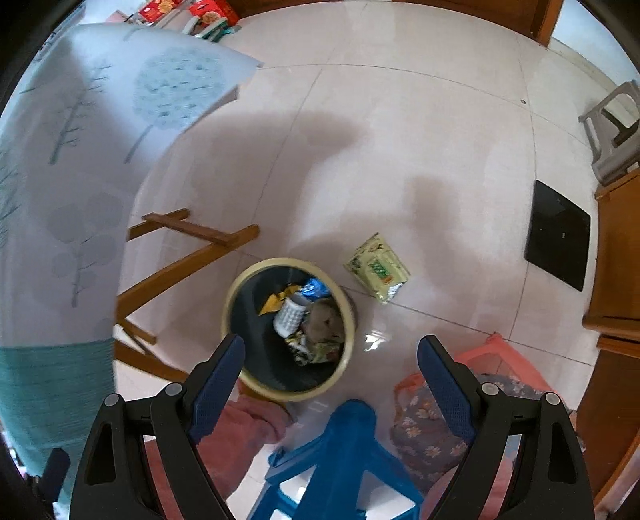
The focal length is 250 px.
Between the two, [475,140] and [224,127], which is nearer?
[475,140]

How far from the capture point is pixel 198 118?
17.5 centimetres

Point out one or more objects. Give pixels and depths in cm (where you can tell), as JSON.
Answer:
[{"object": "green-yellow snack packet", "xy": [378, 267], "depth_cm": 59.2}, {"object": "blue plastic stool", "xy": [343, 452], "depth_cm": 41.5}, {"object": "black mat", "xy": [558, 236]}, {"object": "checked paper cup", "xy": [290, 315], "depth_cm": 52.4}, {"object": "grey stool", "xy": [612, 132]}]

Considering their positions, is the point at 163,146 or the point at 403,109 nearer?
the point at 163,146

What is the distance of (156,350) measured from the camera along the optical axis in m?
0.775

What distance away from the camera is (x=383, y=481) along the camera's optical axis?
39.2cm

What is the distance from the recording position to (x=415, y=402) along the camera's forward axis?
0.336 meters

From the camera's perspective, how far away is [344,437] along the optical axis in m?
0.464

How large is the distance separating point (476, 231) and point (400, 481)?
64.1cm

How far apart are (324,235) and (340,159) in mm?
229

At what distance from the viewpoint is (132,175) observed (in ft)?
0.554

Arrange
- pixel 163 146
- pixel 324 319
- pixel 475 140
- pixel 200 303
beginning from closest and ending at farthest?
pixel 163 146 < pixel 324 319 < pixel 475 140 < pixel 200 303

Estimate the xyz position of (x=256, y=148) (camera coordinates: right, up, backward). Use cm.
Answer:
(-24.8, 42.6, -71.9)

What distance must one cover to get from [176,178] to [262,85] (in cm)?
51.9

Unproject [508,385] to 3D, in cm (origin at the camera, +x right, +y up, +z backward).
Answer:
(24.7, -15.2, -25.2)

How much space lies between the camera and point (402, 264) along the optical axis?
1.956 ft

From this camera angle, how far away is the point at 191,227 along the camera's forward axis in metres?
0.578

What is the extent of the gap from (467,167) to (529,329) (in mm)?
488
